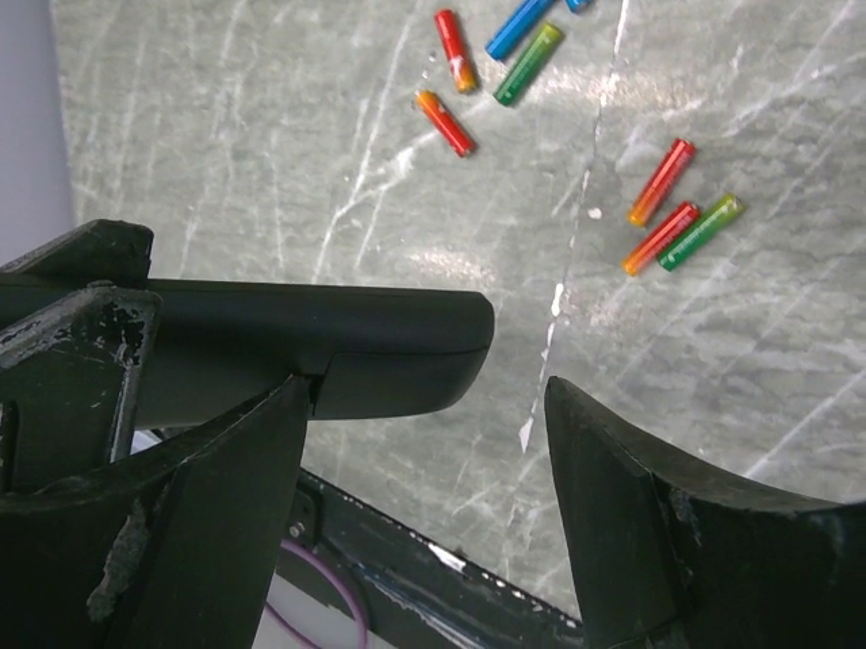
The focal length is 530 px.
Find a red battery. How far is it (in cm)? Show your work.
Location: (681, 154)
Opposite edges: (635, 223), (688, 142)
Span in pixels = √((688 − 635)² + (223 − 142)²) = 97 px
True span ≈ 4.3 cm
Distance = focal length × true span / span in pixels = 530 × 4.3 / 97 = 23.5 cm
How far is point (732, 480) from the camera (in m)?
0.077
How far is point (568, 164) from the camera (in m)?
0.277
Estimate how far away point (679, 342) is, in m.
0.270
